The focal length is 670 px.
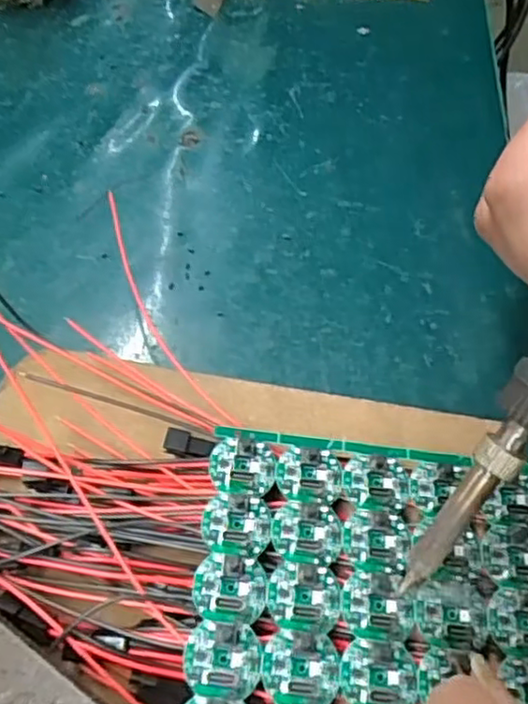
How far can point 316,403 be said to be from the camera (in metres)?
0.253

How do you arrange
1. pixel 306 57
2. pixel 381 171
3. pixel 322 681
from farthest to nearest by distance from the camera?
pixel 306 57 → pixel 381 171 → pixel 322 681

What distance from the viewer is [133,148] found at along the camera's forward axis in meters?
0.326

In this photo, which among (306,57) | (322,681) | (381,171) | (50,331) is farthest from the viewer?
(306,57)

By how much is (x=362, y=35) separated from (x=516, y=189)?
0.230 metres

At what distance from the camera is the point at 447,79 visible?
1.153 ft

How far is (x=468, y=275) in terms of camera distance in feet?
0.934

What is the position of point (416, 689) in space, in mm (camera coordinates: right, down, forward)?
(42, 93, 196)

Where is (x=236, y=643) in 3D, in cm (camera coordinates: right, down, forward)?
(-0.8, 8.2, 19.7)

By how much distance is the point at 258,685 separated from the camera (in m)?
0.193

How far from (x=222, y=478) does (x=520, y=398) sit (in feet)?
0.311

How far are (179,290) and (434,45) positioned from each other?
8.48 inches

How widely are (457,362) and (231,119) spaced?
17.1 centimetres

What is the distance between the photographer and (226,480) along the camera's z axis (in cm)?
21.9

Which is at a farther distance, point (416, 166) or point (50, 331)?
point (416, 166)

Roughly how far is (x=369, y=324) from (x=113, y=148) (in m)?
0.158

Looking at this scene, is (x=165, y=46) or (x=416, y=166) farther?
(x=165, y=46)

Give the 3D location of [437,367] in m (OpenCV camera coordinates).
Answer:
(0.068, 0.006, 0.264)

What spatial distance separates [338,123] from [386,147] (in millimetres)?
30

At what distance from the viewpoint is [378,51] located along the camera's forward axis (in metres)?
0.364

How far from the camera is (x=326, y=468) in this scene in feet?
0.736

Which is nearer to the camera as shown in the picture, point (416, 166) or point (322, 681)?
point (322, 681)

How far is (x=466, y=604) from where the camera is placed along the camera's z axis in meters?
0.208
